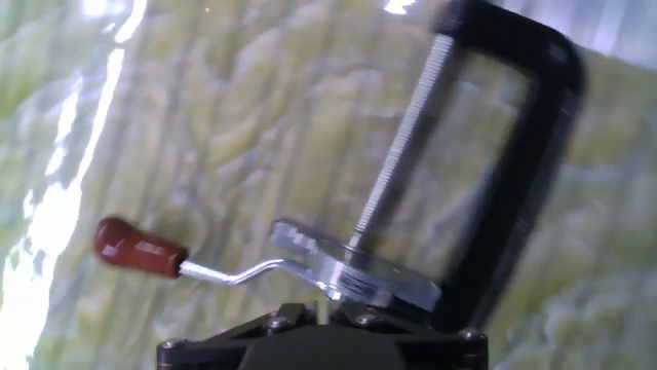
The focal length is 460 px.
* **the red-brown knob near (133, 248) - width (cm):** 3.0
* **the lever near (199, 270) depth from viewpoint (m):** 0.397
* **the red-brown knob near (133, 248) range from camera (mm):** 383
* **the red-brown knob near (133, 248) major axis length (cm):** 7.3
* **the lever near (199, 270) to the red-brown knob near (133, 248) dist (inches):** 2.2
